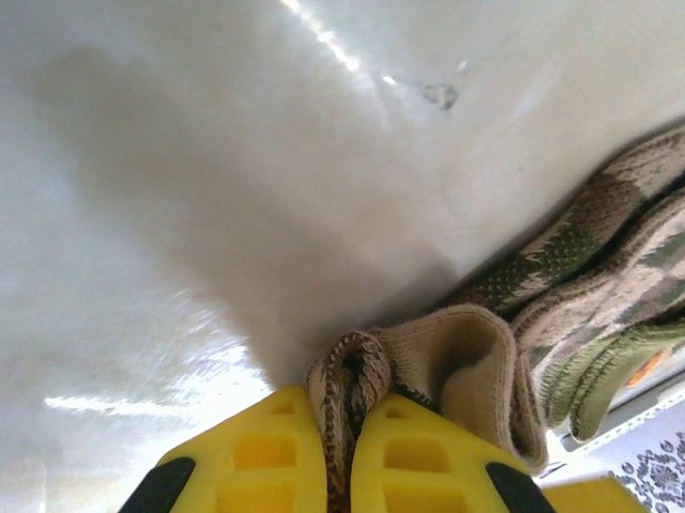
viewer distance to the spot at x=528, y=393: 3.7 in
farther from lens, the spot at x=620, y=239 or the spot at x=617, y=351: The spot at x=617, y=351
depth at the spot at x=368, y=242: 2.9 in
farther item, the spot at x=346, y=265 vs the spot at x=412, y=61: The spot at x=346, y=265
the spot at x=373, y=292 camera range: 3.3 in
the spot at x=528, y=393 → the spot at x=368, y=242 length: 2.1 in
